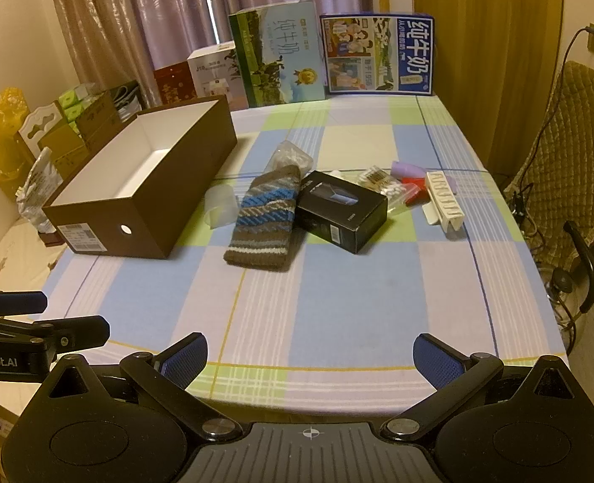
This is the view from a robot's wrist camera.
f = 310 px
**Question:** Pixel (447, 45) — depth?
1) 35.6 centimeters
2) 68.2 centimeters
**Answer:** 2

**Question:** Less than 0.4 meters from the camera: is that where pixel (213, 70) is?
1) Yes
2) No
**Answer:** 2

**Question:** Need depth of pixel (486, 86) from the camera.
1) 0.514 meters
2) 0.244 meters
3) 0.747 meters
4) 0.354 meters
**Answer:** 3

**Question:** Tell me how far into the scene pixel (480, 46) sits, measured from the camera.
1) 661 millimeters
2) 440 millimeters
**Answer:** 1

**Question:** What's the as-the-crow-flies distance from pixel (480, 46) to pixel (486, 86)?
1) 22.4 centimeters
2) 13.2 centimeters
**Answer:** 2

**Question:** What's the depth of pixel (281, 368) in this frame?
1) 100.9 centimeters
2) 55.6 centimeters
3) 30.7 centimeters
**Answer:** 3

